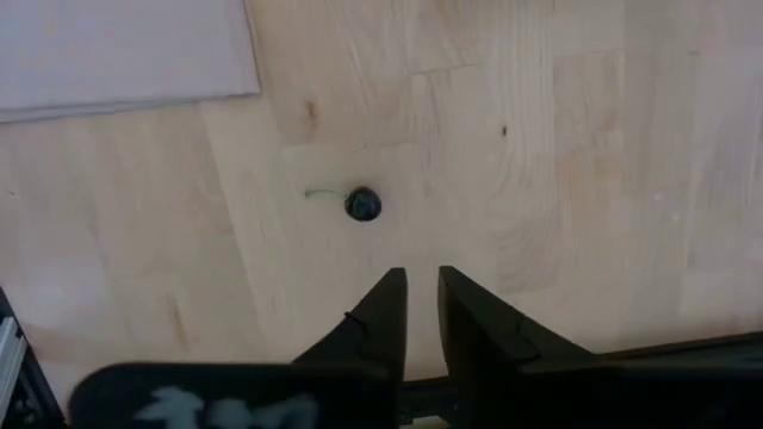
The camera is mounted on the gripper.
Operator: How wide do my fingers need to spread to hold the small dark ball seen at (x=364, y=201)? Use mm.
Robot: 24 mm
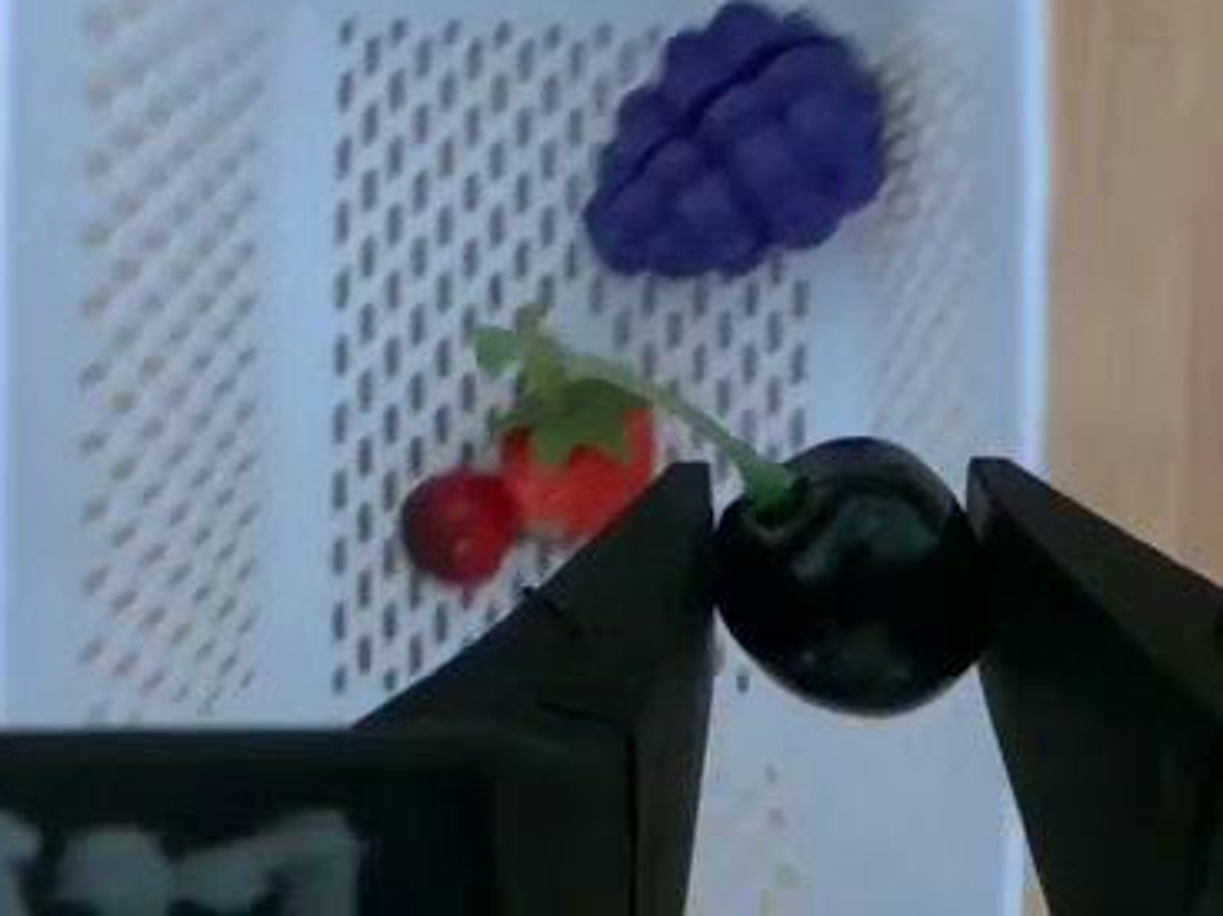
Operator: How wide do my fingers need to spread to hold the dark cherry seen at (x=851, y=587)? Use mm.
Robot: 22 mm
